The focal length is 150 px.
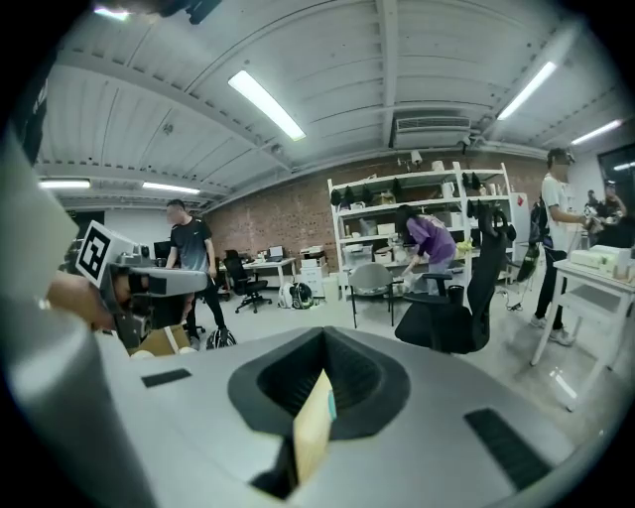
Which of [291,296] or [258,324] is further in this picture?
[291,296]

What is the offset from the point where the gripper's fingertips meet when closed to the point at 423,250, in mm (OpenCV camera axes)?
(1061, -68, 1308)

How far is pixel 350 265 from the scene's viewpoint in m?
2.240

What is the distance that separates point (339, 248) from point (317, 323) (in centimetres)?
114.9

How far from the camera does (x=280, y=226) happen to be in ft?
10.921

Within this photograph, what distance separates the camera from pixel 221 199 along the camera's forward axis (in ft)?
12.357

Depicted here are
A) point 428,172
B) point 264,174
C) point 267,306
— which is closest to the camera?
point 428,172

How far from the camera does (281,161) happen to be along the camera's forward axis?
8.794 feet

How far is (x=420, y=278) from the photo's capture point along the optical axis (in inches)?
72.51

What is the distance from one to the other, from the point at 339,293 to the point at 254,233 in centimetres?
253.5

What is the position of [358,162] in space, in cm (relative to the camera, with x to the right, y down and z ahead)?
(70.6, -180.4, 270.3)

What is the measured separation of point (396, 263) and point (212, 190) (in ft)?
14.217

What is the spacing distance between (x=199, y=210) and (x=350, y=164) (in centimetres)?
473.9

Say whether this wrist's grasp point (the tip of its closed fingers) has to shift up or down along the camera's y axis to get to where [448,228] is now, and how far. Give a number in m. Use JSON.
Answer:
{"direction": "up", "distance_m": 0.400}

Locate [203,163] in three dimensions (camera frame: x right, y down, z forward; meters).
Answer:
(-2.340, -1.739, 2.210)

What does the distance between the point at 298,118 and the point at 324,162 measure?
1113 millimetres

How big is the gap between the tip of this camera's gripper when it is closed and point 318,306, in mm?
2438

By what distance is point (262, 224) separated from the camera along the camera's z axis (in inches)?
136.64

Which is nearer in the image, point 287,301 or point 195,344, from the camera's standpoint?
point 195,344

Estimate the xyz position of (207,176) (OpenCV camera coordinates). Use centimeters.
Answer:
(-263.5, -173.1, 269.6)

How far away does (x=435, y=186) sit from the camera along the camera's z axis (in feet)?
7.559

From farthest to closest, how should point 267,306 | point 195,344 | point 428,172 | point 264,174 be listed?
1. point 264,174
2. point 267,306
3. point 428,172
4. point 195,344

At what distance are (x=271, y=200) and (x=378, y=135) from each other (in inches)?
106.46

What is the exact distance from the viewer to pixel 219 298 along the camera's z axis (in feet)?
10.310

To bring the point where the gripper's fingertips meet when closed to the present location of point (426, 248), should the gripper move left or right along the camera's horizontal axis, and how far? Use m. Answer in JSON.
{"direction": "right", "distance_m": 1.074}

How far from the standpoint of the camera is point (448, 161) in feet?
6.999

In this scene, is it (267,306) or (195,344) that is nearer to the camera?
(195,344)
